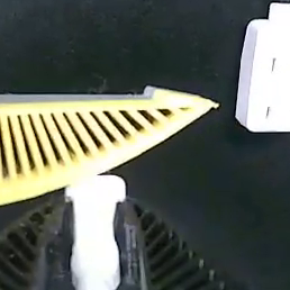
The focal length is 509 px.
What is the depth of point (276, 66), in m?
0.230
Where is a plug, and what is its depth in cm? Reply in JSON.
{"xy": [92, 276], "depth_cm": 12.1}
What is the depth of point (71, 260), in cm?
12.2
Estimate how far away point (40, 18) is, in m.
0.234
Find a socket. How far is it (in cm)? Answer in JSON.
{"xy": [280, 75], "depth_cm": 23.1}
